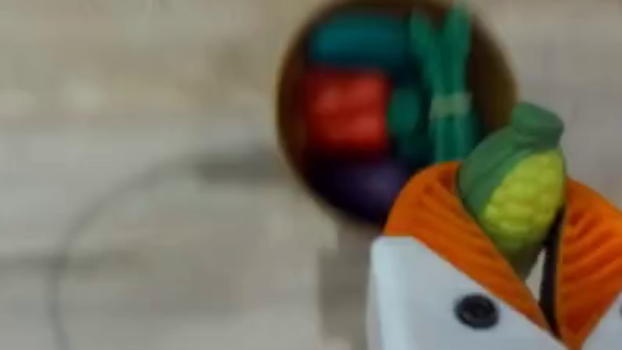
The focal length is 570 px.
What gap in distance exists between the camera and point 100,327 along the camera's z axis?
15.68 inches

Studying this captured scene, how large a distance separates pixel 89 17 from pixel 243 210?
18.5 cm

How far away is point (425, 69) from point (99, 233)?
251 mm

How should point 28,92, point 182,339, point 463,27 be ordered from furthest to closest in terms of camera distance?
point 28,92 → point 182,339 → point 463,27

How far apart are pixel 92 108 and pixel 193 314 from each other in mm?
166

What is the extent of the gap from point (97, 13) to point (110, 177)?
12.6cm

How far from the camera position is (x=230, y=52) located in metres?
0.440

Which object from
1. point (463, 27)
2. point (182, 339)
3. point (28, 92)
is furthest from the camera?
point (28, 92)

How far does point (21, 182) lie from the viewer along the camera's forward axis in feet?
1.370

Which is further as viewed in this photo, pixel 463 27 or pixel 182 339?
pixel 182 339

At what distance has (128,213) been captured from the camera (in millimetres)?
415

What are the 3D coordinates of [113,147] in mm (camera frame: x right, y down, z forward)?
(-141, -19, 424)

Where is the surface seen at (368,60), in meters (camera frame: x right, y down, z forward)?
(0.037, -0.074, 0.364)

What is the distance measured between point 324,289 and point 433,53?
180 millimetres

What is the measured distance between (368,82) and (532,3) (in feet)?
0.610

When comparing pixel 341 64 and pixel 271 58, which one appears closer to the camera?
pixel 341 64

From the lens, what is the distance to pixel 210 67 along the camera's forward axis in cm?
43.7

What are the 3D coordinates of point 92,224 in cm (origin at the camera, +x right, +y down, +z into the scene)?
(-15.2, 3.5, 41.3)

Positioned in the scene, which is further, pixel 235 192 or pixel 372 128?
pixel 235 192

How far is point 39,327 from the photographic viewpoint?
1.305 feet

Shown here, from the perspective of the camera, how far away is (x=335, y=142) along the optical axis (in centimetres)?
36.4

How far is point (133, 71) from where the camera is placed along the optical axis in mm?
435

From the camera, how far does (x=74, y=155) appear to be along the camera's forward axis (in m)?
0.422
